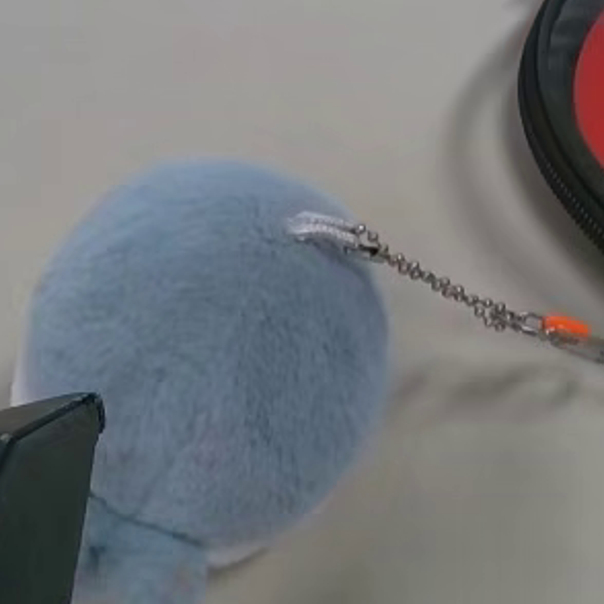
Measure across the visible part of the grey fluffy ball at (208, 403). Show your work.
Actual span ~ 6.1 cm
Opposite edges: (65, 243), (306, 513)
Span in pixels = sqrt((306 - 65)**2 + (513 - 243)**2) = 362 px
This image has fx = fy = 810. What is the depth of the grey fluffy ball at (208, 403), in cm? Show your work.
Distance = focal length * actual span / span in pixels = 810 * 6.1 / 362 = 13.6 cm
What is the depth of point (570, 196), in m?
0.182
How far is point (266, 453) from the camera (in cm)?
13.0
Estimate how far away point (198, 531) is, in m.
0.128
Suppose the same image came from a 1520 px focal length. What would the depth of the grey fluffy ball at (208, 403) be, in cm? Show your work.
Distance = focal length * actual span / span in pixels = 1520 * 6.1 / 362 = 25.6 cm
